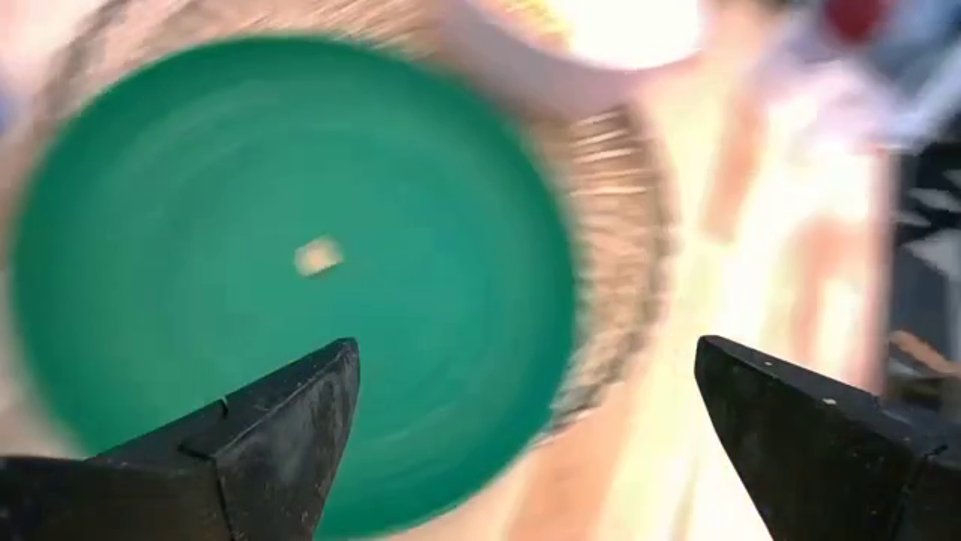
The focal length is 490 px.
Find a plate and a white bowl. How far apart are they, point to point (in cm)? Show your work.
Plate: at (292, 200), depth ~ 26.5 cm
White bowl: at (572, 84), depth ~ 28.0 cm
Gap in the image plane ~ 17.1 cm
Depth gap = 28.0 - 26.5 = 1.5 cm
Straight-line distance = sqrt(gap in the image plane**2 + depth gap**2) = sqrt(17.1**2 + 1.5**2) = 17.2 cm
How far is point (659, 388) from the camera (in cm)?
31.7
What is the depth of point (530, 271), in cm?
29.2
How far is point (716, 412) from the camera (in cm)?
9.9
